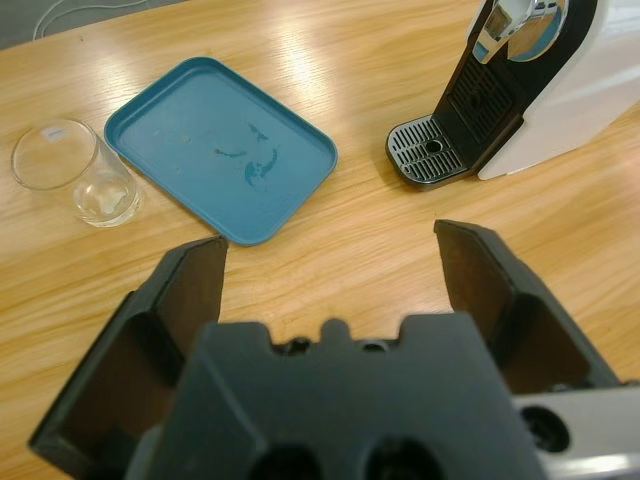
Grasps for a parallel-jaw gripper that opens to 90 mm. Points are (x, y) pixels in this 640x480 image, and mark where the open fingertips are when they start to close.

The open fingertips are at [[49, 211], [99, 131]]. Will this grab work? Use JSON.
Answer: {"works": true}

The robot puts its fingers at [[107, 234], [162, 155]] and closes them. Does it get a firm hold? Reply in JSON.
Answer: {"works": false, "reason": "misses"}

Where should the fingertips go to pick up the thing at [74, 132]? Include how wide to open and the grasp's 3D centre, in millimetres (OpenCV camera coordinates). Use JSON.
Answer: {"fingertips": [[35, 206], [114, 139]], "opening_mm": 90, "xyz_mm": [-228, -80, 267]}

